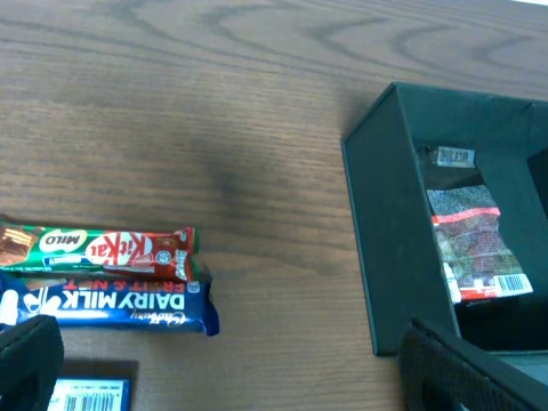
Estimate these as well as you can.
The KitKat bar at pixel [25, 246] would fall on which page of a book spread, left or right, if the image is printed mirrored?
Right.
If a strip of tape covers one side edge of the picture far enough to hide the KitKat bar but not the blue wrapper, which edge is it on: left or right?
Left.
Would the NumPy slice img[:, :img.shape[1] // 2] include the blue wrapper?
Yes.
